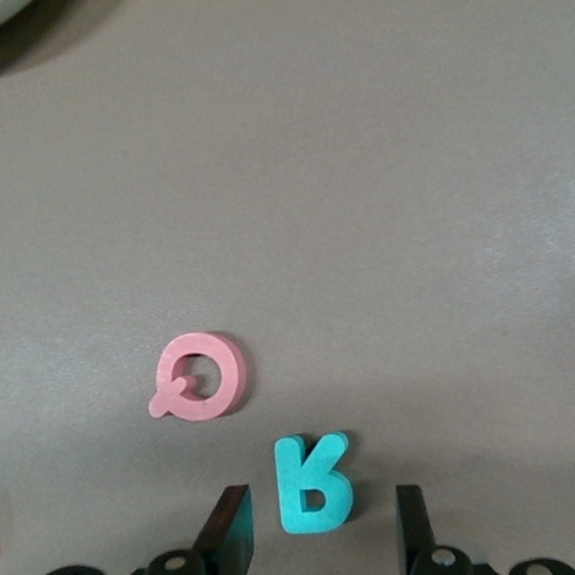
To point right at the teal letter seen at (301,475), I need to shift 9 mm to the left and 1 mm up.
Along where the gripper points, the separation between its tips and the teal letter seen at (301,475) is 24 mm.
